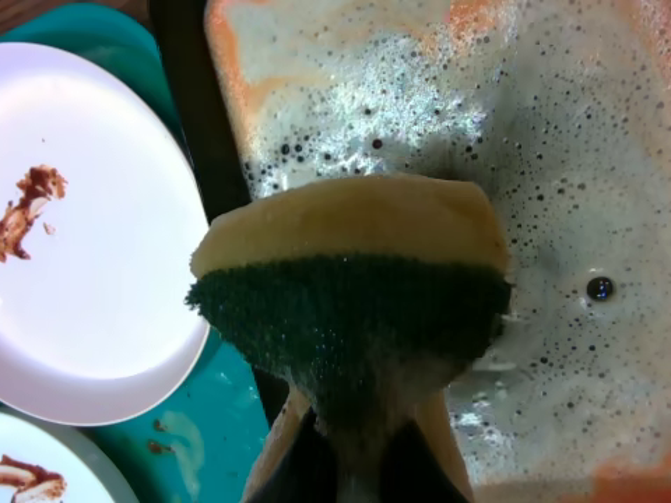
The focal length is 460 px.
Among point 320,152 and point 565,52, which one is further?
point 320,152

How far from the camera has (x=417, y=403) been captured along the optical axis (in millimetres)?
76

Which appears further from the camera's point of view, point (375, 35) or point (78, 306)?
point (78, 306)

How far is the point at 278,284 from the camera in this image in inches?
2.76

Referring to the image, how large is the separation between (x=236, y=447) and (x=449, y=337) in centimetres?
21.1

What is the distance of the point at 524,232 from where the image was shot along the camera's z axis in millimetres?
178

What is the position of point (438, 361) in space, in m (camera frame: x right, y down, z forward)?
(0.017, 0.018, 0.073)

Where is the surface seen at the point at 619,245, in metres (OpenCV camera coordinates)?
(0.110, -0.002, 0.169)

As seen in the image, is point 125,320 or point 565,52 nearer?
point 565,52

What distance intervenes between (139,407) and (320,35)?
0.20 metres

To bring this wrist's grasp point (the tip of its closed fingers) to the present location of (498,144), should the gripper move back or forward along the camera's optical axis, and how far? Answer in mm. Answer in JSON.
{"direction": "forward", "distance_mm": 78}

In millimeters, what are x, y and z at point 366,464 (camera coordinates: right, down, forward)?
(5, 33, 70)

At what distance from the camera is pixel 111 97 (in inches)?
8.26

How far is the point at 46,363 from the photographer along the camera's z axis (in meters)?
0.26

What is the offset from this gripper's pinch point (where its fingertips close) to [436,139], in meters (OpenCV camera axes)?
(0.036, -0.079, 0.083)

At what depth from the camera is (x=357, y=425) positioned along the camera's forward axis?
2.84 inches

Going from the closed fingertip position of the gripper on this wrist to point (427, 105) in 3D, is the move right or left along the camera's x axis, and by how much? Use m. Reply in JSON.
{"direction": "right", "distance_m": 0.032}

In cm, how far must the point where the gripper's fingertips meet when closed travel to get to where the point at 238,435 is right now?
17.3

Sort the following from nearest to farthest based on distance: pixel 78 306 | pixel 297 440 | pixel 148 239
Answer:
pixel 297 440
pixel 148 239
pixel 78 306

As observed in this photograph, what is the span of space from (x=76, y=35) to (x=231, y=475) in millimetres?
233

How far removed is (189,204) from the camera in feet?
0.71

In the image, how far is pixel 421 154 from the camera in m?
0.18

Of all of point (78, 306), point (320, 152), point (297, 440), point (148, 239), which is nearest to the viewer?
point (297, 440)

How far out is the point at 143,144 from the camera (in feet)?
0.71

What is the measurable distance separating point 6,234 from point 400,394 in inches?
10.23

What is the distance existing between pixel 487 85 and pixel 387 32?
0.04 meters

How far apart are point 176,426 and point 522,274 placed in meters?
0.20
